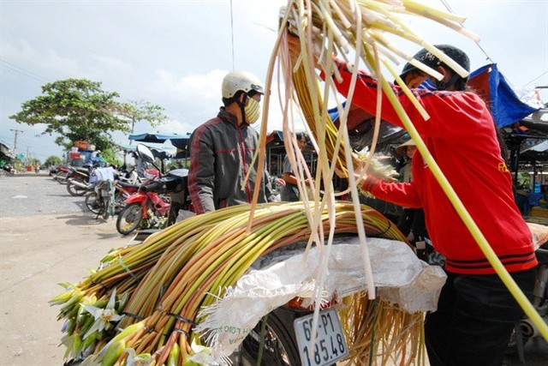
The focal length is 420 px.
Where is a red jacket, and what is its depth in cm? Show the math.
Location: (463, 171)
Edge pixels: (343, 65), (513, 271)
Size in the image = sqrt((513 - 343)^2 + (271 - 65)^2) = 267 px
True size ≈ 100.4 cm
Depth = focal length * true size / size in the image = 420 * 100.4 / 267 = 157.9 cm
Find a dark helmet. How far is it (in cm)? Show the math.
Location: (437, 62)
Edge pixels: (403, 66), (469, 60)
Size in the image = sqrt((469 - 403)^2 + (66 - 60)^2) = 66 px
True size ≈ 27.5 cm
Depth = focal length * true size / size in the image = 420 * 27.5 / 66 = 175.0 cm
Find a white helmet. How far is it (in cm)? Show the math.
Location: (241, 83)
Edge pixels: (223, 85), (260, 82)
Size in the image = sqrt((260 - 223)^2 + (85 - 82)^2) = 37 px
True size ≈ 22.5 cm
Depth = focal length * true size / size in the image = 420 * 22.5 / 37 = 255.4 cm
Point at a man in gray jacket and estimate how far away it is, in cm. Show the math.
Location: (228, 148)
Edge pixels: (212, 210), (243, 71)
Size in the image = sqrt((243 - 212)^2 + (210 - 71)^2) = 142 px
True size ≈ 84.7 cm
Depth = focal length * true size / size in the image = 420 * 84.7 / 142 = 250.5 cm
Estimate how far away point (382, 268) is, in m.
1.623
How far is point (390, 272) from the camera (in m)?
1.607
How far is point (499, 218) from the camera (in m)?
1.575
